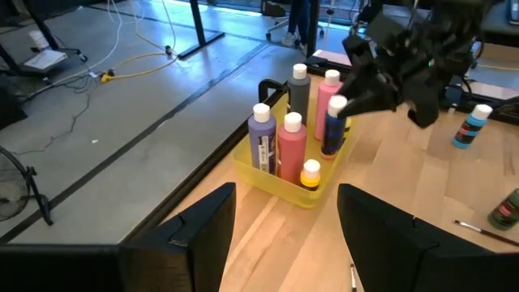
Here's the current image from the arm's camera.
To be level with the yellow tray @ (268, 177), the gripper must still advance 13.0 in.
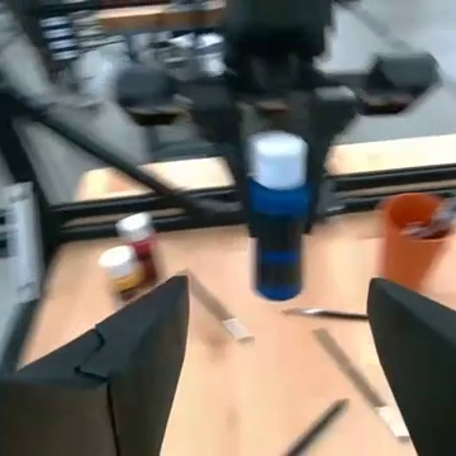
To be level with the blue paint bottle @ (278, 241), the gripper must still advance 4.8 in.
